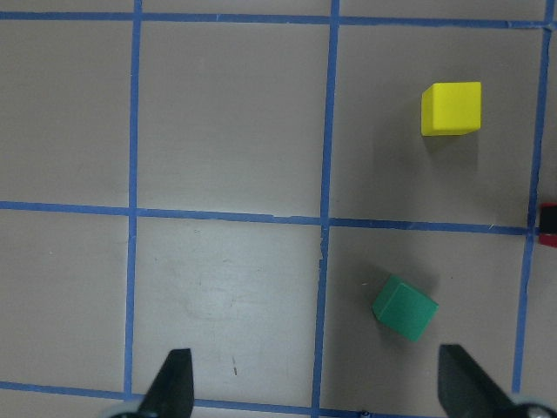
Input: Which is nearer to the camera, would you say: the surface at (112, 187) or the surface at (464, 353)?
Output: Should be the surface at (464, 353).
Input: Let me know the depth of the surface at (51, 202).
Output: The surface at (51, 202) sits about 50.9 centimetres away.
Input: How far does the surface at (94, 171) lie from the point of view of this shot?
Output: About 50.3 centimetres.
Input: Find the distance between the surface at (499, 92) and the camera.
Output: I'd say 46.8 centimetres.
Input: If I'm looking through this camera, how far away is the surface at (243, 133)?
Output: Approximately 48.9 centimetres.
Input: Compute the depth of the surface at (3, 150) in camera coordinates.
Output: Maybe 50.9 centimetres.
